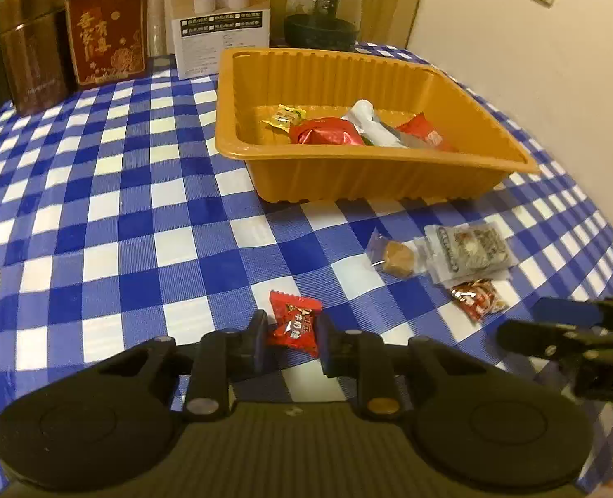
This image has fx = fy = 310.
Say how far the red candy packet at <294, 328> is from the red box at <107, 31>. roughly 433 millimeters
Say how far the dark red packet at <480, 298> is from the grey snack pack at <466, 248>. roughly 38 millimeters
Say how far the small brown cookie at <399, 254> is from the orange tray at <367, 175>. roughly 59 millimeters
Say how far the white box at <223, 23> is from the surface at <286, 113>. roughly 183 millimeters
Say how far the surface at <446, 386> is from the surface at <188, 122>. roughly 322 millimeters
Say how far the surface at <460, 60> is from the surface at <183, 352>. roughly 687 millimeters
